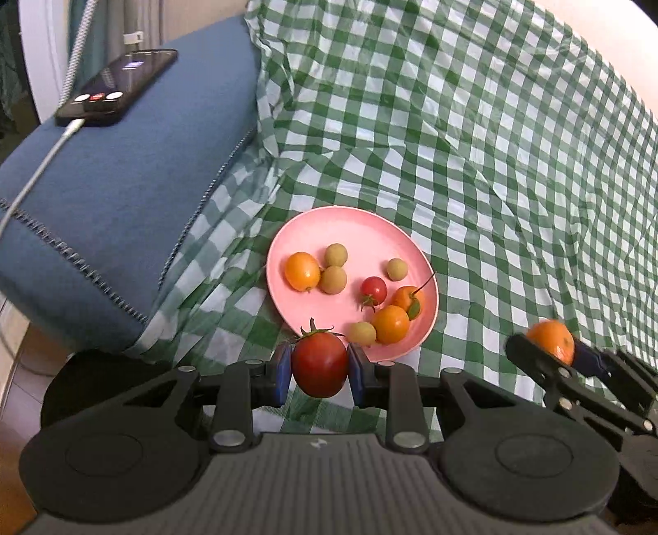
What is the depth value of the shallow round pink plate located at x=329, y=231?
about 36.6 cm
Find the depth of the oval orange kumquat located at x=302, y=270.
about 30.3 cm
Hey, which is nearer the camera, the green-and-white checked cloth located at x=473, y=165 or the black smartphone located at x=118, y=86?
the black smartphone
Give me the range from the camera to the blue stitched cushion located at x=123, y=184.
about 18.5 cm
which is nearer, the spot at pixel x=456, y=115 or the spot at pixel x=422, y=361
the spot at pixel x=422, y=361
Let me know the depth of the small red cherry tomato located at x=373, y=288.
about 31.4 cm
